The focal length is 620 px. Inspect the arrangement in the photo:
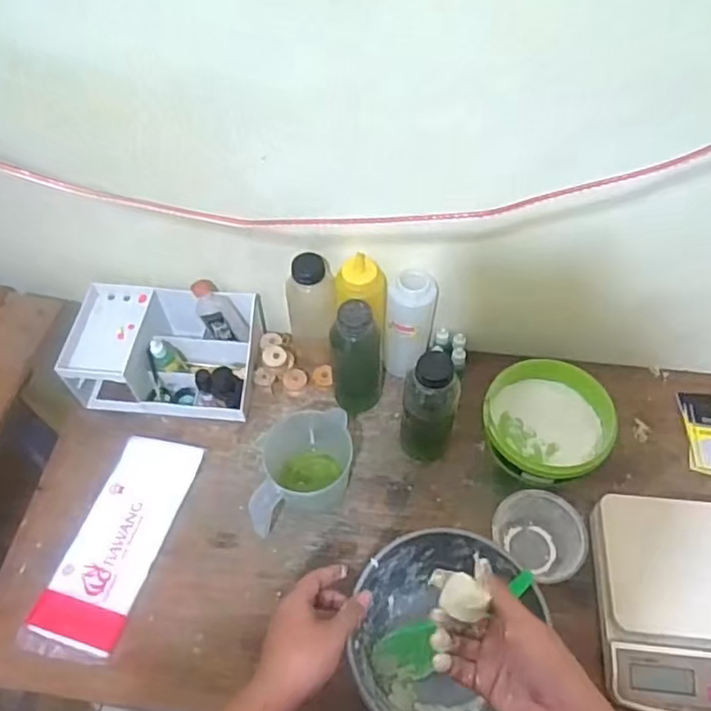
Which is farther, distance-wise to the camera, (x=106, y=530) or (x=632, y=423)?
(x=632, y=423)

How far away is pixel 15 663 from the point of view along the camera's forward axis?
690 millimetres

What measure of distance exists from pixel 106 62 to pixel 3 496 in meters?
0.892

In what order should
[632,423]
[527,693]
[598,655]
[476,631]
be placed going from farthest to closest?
[632,423], [598,655], [476,631], [527,693]

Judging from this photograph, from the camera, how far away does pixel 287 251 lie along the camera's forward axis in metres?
0.782

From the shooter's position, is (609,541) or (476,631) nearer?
(476,631)

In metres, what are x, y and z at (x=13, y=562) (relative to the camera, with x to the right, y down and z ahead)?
(-0.407, 0.246, 0.744)

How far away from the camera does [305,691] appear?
1.668 feet

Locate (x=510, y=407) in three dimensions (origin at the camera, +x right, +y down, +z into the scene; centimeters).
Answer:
(20.7, 6.9, 83.2)

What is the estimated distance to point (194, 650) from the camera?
685 millimetres

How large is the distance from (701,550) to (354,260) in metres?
0.506

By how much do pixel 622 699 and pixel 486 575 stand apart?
23.4cm

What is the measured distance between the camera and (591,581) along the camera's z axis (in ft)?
2.307

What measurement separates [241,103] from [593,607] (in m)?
0.655

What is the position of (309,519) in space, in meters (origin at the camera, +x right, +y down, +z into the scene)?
(-0.057, 0.201, 0.766)

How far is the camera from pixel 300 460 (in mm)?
798

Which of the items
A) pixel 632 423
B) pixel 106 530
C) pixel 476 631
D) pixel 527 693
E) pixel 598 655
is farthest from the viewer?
pixel 632 423

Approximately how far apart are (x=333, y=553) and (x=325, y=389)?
221 millimetres

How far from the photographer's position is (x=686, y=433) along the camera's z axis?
81.3cm

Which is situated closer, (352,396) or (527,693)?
(527,693)

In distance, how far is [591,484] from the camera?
78.3 centimetres

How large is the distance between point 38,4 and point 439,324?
0.566 m

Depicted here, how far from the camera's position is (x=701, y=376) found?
2.846ft
